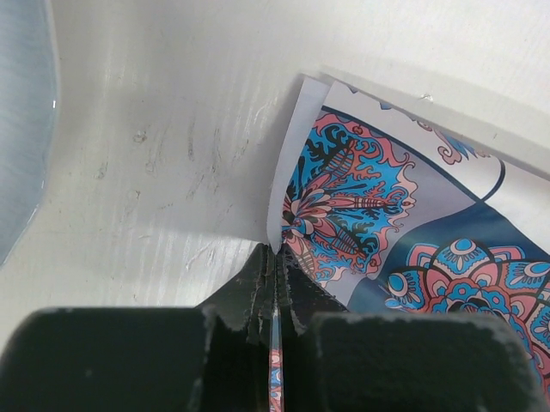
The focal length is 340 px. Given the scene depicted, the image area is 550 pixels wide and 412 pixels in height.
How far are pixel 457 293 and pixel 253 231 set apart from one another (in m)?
0.098

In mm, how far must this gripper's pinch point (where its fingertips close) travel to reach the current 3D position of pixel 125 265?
68

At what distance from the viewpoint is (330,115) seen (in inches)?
5.10

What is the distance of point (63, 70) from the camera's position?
117mm

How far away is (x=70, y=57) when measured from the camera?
11.6 centimetres

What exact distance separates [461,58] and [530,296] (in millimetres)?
112

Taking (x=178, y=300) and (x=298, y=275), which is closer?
(x=298, y=275)

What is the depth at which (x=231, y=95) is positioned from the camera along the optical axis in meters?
0.127

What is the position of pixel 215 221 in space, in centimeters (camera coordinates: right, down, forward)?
(-2.6, 0.5, 14.8)

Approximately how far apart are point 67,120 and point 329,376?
0.441ft

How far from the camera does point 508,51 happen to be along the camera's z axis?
132 millimetres

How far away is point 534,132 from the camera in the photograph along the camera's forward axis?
0.148 m

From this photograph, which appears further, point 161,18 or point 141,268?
point 141,268

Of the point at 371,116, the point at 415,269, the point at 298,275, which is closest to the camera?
the point at 298,275

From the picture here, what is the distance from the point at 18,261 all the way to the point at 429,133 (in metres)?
0.181

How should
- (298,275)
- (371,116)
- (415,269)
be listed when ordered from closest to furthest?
(298,275) → (371,116) → (415,269)

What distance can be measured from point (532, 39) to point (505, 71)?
14 millimetres

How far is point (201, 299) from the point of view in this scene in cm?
16.4

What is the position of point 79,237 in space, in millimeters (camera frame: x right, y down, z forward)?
(-84, 12, 144)

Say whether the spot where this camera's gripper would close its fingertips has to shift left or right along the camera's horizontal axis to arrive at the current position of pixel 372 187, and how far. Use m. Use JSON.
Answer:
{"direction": "right", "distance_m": 0.040}

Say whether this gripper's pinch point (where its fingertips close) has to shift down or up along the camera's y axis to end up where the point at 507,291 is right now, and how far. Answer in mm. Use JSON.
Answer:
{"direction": "down", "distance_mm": 20}

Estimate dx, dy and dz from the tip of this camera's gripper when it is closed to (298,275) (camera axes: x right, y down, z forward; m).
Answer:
(0.007, 0.002, -0.047)

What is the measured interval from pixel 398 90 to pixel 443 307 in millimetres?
99

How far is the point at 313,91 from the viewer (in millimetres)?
128

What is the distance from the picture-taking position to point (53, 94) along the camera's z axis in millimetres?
119

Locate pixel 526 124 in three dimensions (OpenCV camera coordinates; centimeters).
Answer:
(11.0, -3.7, 14.6)
